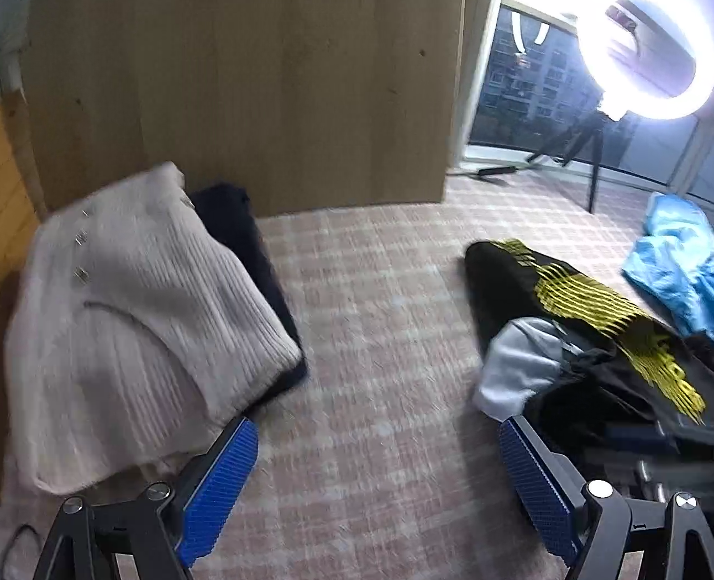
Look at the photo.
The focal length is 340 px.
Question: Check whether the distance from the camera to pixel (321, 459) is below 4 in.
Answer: nope

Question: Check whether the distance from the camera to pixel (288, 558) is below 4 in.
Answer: nope

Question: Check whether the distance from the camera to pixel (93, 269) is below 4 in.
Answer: nope

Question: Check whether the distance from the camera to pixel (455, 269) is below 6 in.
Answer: nope

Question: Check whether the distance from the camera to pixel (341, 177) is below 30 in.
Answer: yep

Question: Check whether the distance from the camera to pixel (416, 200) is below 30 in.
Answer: yep

